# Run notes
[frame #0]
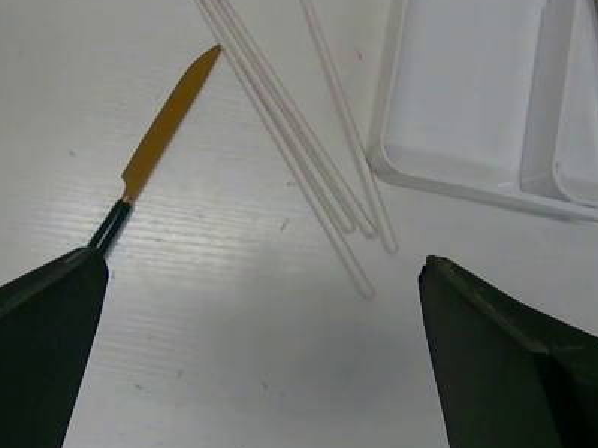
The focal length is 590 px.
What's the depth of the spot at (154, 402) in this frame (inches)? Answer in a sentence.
It's 14.0 in away.
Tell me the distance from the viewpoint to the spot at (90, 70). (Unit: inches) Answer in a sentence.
It's roughly 14.4 in from the lens.
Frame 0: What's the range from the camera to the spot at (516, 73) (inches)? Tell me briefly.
15.1 in from the camera.
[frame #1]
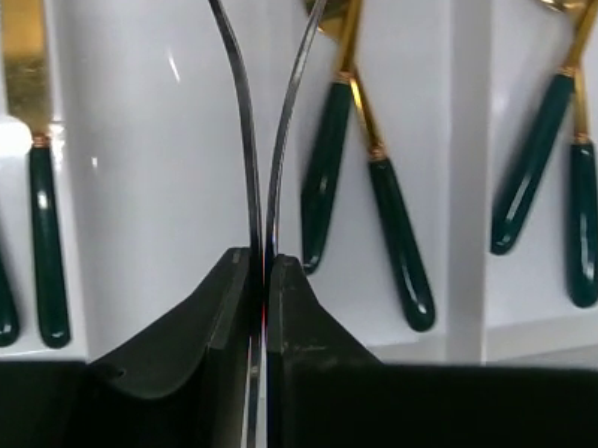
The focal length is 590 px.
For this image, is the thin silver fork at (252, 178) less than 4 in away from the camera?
No.
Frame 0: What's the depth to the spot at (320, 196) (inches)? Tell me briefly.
Maybe 14.6 in.
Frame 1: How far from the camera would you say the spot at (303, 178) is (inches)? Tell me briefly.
9.7 in from the camera.
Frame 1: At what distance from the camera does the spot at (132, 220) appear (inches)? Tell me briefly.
Somewhere near 9.3 in.
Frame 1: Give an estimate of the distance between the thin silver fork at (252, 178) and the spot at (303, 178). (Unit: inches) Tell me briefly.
About 0.9 in.
